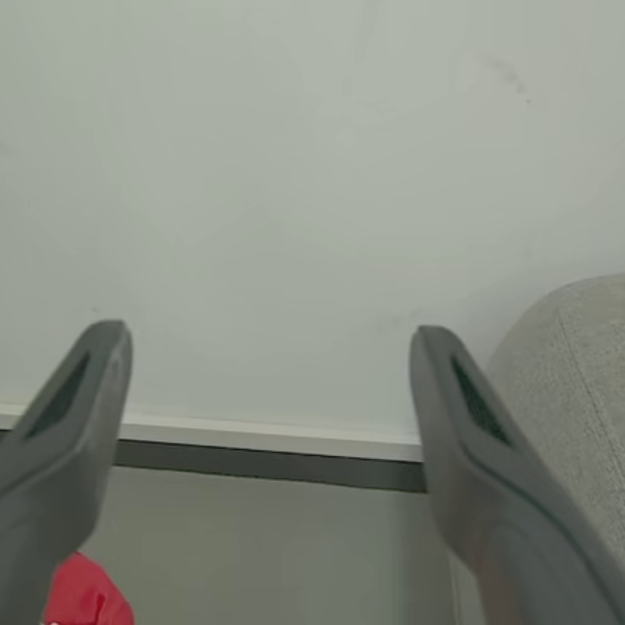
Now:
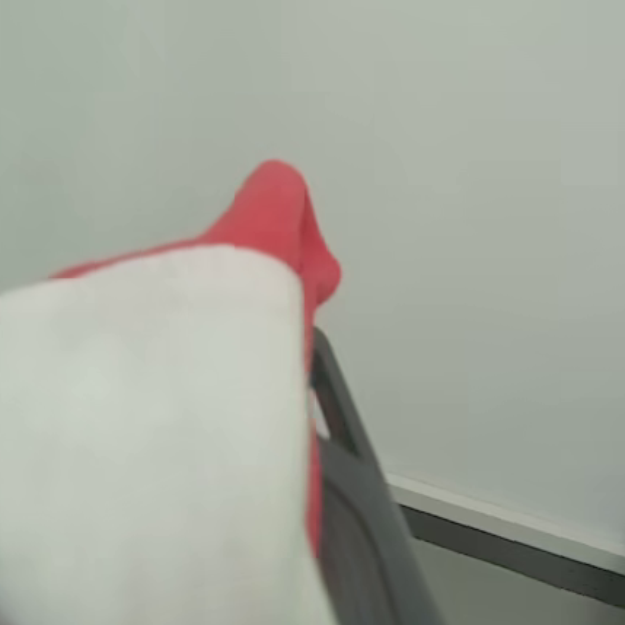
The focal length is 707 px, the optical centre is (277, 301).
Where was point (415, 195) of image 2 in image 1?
[160, 140]
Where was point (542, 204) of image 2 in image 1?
[277, 132]
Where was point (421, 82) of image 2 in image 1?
[143, 26]
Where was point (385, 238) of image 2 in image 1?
[140, 186]
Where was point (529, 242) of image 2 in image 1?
[273, 169]
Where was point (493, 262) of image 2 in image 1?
[244, 194]
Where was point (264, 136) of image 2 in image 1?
out of view
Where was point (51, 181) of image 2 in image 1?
out of view
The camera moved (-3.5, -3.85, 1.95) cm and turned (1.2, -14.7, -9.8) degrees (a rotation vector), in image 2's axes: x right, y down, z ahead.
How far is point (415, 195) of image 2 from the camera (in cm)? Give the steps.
Match in image 1: (160, 140)
Lens distortion: small
With the camera's turn undone = (160, 140) rotated by (-1.2, 14.7, 9.8) degrees = (369, 154)
Disparity in x = 369 - 415 = -46 px
Pixels from centre = 369 - 277 = 92 px
Depth = (focal length * move right - pixels from centre * move ahead) / disparity = (707 * (-3.5) - 92 * 1.95) / (-46) = (-2474.5 - 179.4) / (-46) = -2653.9 / (-46) = 57.7 cm
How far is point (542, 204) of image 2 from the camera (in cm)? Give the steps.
Match in image 1: (277, 132)
Lens distortion: small
With the camera's turn undone = (277, 132) rotated by (-1.2, 14.7, 9.8) degrees = (490, 160)
Disparity in x = 490 - 542 = -52 px
Pixels from centre = 490 - 277 = 213 px
Depth = (focal length * move right - pixels from centre * move ahead) / disparity = (707 * (-3.5) - 213 * 1.95) / (-52) = (-2474.5 - 415.35) / (-52) = -2889.85 / (-52) = 55.6 cm
